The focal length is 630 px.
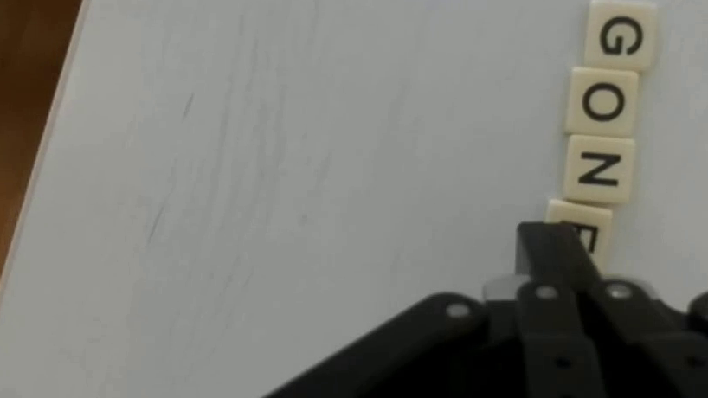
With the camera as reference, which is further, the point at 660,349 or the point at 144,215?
the point at 144,215

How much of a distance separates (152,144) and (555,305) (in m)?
0.129

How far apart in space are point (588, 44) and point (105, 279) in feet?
0.523

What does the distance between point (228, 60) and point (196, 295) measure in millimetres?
71

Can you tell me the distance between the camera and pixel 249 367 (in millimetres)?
202

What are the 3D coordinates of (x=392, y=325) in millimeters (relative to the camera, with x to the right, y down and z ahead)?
(7, 23, 116)

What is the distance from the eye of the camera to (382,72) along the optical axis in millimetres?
182

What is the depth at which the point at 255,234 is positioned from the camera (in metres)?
0.195

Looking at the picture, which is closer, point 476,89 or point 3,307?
point 476,89

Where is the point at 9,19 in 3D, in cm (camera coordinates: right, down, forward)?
(-43.4, -23.0, 87.2)

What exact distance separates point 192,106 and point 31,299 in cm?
7.9

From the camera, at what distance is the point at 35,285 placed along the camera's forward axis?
20.9 cm

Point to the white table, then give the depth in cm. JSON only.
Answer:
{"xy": [268, 218], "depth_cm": 19.4}

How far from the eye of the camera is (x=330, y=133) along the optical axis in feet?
0.614

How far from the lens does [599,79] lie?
0.171 meters

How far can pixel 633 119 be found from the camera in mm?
171

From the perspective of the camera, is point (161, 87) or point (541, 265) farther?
point (161, 87)

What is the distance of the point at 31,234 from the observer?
0.677 feet
